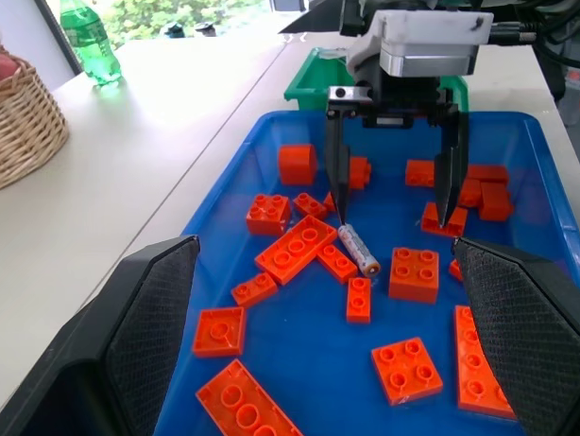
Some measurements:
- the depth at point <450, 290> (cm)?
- 24.0 centimeters
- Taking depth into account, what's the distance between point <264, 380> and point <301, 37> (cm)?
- 66.2 centimeters
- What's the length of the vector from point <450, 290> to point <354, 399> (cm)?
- 9.5 centimeters
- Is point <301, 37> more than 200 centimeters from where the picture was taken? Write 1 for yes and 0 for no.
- 0
